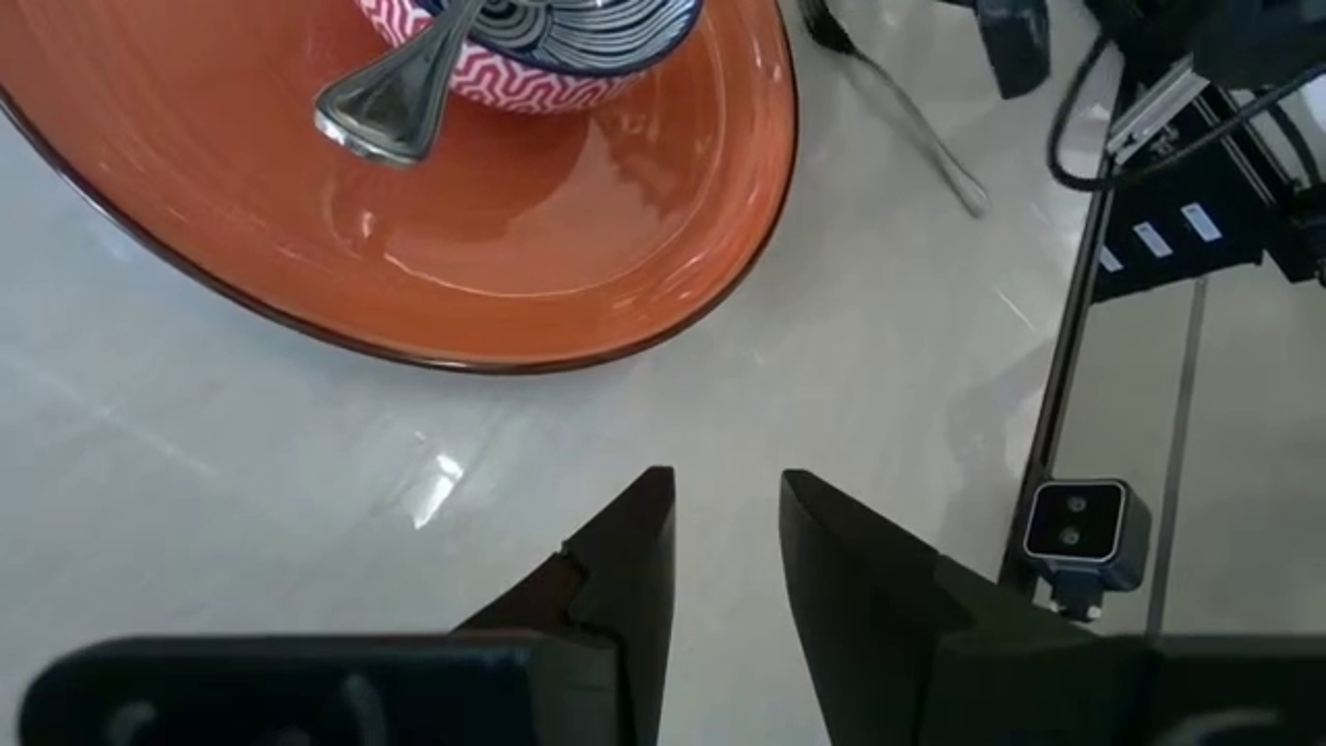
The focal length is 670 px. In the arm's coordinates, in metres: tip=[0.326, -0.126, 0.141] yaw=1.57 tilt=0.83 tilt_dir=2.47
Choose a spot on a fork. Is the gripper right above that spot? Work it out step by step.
Fork: at (949, 166)
Spot straight below the gripper: (472, 529)
Gap right in the image ≈ 0.260 m
Gap up in the image ≈ 0.212 m
Image right, in the arm's axes = (cos(yaw), sin(yaw)) = (cos(1.57), sin(1.57)) = (0.001, 1.000)
Image up, in the arm's axes = (-sin(yaw), cos(yaw)) = (-1.000, 0.001)
Move = gap right · image right + gap up · image up = 0.260 · (0.001, 1.000) + 0.212 · (-1.000, 0.001) = (-0.212, 0.260) m
Goal = tip + move = (0.326, -0.126) + (-0.212, 0.260) = (0.114, 0.134) m
Length of the move = √((-0.212)² + 0.260²) = 0.335 m
Lined up (within 0.02 m)? 0.335 ≥ 0.02, so no
